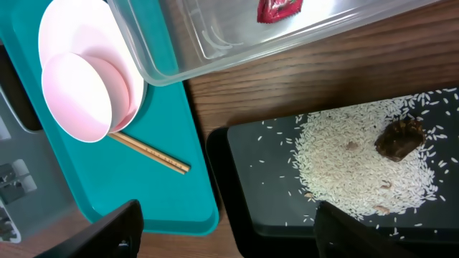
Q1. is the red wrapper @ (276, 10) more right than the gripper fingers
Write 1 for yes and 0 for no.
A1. 1

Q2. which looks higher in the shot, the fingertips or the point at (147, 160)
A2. the point at (147, 160)

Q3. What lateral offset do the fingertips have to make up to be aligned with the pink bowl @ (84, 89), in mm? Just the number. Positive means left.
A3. +215

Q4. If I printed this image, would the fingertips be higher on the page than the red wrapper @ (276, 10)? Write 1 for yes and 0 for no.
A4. 0

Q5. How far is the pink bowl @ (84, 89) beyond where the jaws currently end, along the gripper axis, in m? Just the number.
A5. 0.264

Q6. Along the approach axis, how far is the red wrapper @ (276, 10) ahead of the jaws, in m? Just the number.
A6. 0.172

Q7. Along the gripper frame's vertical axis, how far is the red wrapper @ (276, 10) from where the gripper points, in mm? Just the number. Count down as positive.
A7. -82

